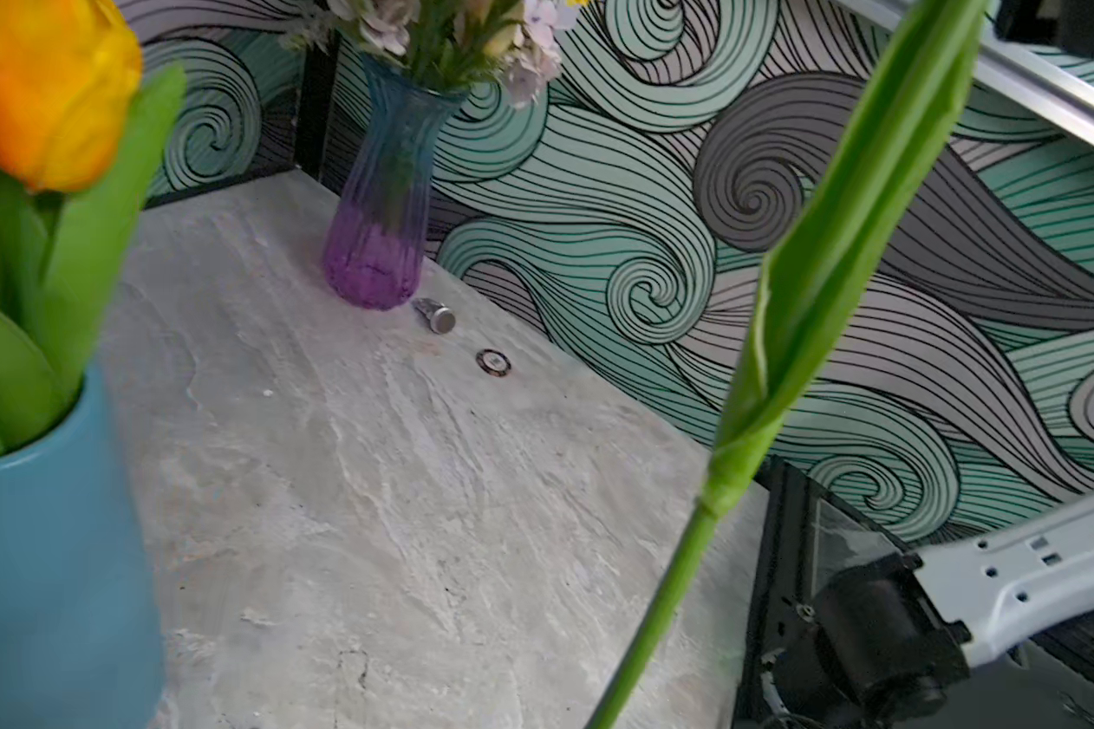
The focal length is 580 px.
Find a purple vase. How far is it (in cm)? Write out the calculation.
Location: (380, 246)
Edge pixels: (357, 305), (411, 81)
Size in the image = √((411 - 357)² + (305 - 81)²) = 230 px
Actual size ≈ 22.2 cm
Depth = focal length · actual size / size in the image = 580 · 22.2 / 230 = 56.0 cm
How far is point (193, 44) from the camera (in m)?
0.61
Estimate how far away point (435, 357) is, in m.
0.63
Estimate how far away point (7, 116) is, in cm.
12.9
